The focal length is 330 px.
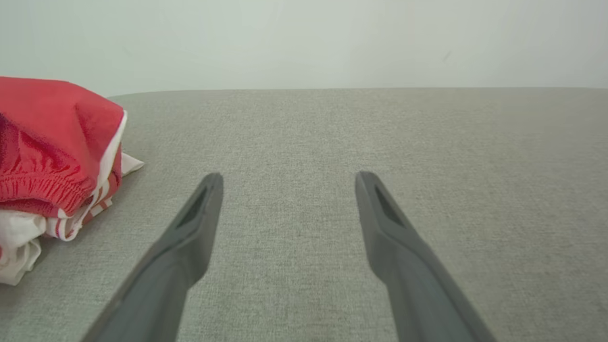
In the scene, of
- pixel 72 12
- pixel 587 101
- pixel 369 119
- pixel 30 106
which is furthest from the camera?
pixel 72 12

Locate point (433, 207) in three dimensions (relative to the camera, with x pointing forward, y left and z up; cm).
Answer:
(24.4, -9.4, -2.7)

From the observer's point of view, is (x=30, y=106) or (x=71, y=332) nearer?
(x=71, y=332)

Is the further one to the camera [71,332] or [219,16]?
[219,16]

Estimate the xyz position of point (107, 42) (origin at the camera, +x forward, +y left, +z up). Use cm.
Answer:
(58.6, 36.8, 24.0)

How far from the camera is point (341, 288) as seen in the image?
19.5 cm

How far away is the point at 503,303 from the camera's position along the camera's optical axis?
0.619 feet

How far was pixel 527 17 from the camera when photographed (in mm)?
577

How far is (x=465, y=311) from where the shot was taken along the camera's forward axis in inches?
2.52

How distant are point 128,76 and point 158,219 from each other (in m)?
0.502

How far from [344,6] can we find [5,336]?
59.6 cm

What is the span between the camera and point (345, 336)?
0.576 ft

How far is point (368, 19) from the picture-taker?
0.576 metres

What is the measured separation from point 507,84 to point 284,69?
426 millimetres

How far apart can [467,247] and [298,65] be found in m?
0.484

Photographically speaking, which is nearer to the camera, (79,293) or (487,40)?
(79,293)

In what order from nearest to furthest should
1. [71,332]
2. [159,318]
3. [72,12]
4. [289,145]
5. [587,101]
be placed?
[159,318]
[71,332]
[289,145]
[587,101]
[72,12]

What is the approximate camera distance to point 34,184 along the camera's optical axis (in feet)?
0.628

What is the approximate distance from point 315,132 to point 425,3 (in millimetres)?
389

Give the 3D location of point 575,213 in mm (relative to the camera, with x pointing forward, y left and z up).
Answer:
(239, -196, -31)

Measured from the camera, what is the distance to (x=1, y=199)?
194 mm

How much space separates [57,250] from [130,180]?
0.080 metres

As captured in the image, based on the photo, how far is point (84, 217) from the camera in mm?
229
